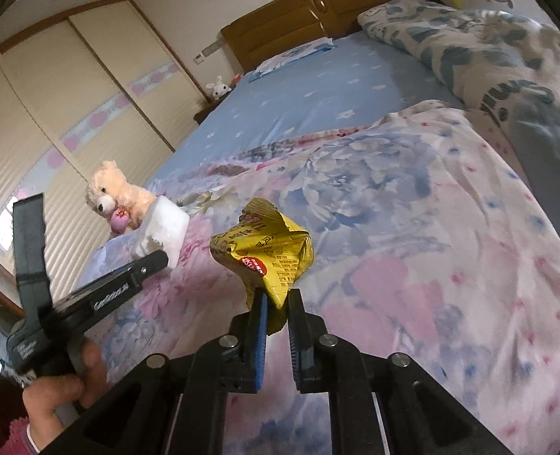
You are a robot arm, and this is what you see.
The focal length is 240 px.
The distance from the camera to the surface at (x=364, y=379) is 0.052 metres.
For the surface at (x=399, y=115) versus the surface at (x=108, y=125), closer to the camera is the surface at (x=399, y=115).
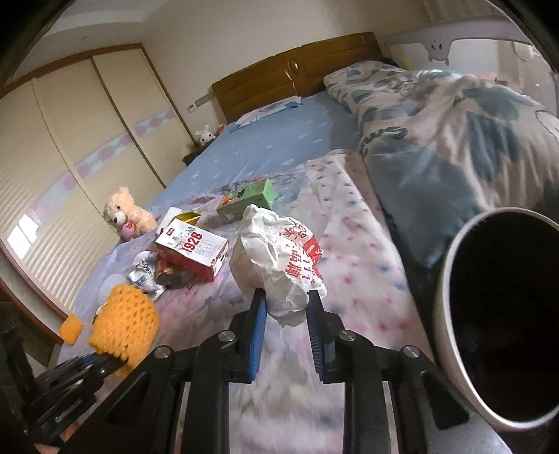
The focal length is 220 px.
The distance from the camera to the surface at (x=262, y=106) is 1.934 metres.
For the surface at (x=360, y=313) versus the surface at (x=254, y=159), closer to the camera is the surface at (x=360, y=313).
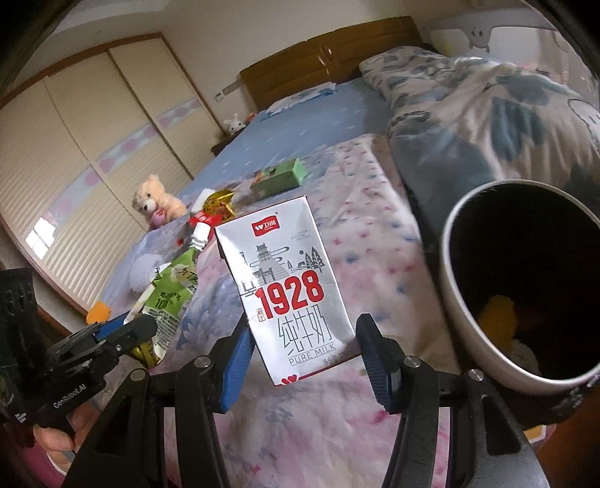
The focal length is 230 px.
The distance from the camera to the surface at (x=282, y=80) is 1.767 metres.
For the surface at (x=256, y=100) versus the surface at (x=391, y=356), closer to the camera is the surface at (x=391, y=356).
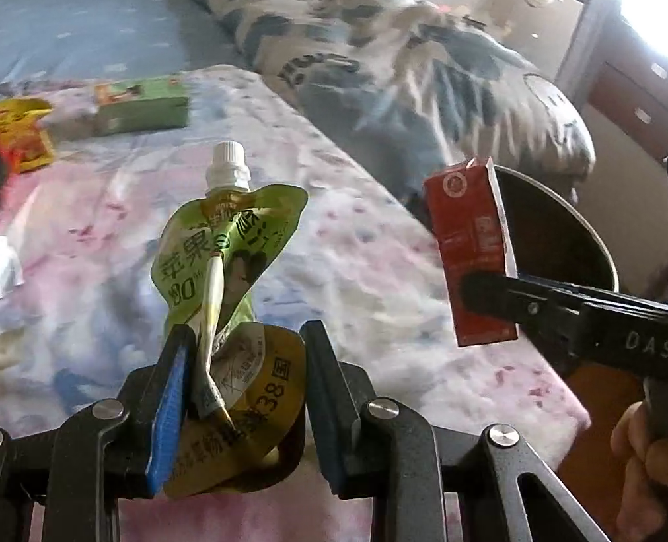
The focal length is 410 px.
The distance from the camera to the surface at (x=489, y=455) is 0.070 metres.
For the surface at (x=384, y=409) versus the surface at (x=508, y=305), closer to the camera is the surface at (x=384, y=409).
